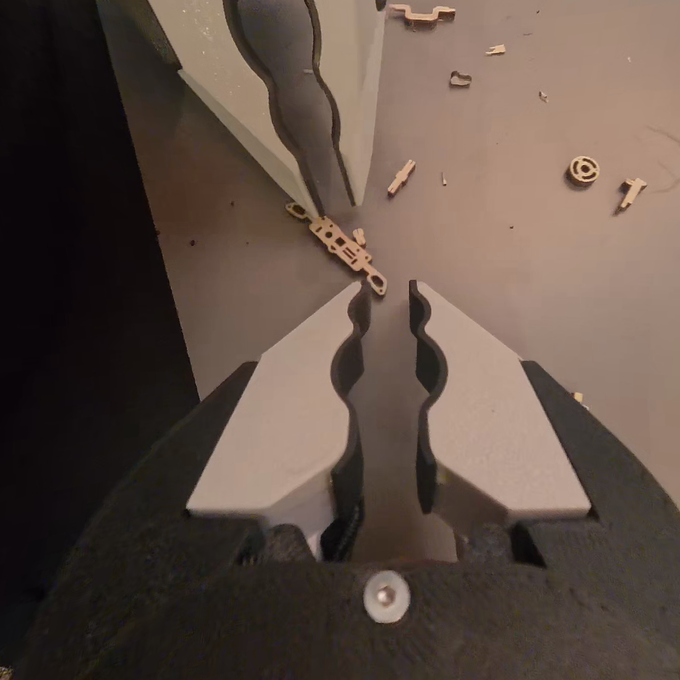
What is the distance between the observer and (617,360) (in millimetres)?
139

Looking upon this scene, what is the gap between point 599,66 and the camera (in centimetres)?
16.8

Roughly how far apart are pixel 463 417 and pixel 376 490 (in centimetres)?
7.6

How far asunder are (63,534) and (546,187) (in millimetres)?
262

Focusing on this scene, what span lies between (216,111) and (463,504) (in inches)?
5.48

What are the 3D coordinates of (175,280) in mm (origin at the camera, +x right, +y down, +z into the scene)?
(-66, -25, 173)

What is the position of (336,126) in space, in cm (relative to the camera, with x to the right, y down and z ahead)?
(0.0, -7.6, 13.9)

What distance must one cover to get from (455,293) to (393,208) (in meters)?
0.05

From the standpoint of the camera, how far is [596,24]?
0.568 feet

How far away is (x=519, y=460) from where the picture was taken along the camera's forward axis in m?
0.07

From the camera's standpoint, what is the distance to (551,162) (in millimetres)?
161

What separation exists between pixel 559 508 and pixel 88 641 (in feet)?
0.22

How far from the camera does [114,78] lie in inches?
8.07

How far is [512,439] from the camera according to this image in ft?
0.24

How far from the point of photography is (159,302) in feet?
0.59

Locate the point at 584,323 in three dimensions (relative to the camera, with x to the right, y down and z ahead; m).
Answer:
(0.096, -0.006, 0.144)

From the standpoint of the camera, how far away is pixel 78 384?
18.0 cm

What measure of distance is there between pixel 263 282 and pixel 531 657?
14.7 centimetres
